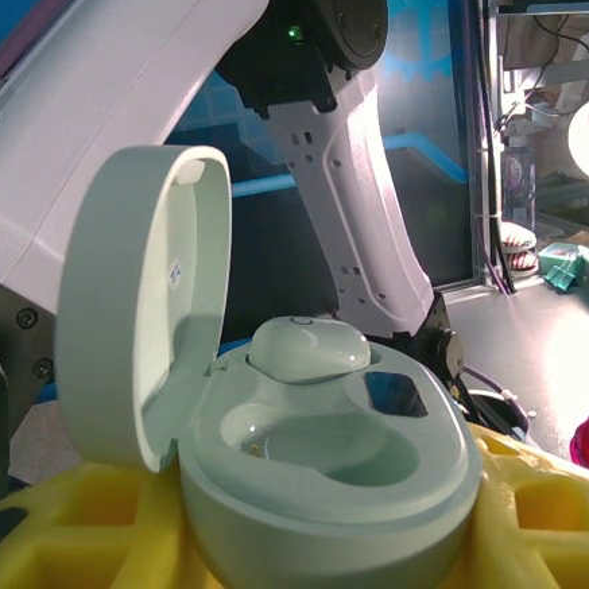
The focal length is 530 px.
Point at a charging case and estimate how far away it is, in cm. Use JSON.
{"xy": [328, 453], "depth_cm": 7.0}
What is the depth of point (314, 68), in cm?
27.9
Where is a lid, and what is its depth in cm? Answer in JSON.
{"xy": [148, 252], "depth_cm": 5.8}
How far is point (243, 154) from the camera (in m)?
0.69
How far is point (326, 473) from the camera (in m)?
0.07
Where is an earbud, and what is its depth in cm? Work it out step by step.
Location: (295, 349)
Edge pixels: (250, 350), (369, 350)
Size in pixels = 369 - 250 = 119 px
Actual size ≈ 2.0 cm
Depth = focal length × actual size / size in pixels = 530 × 2.0 / 119 = 8.9 cm
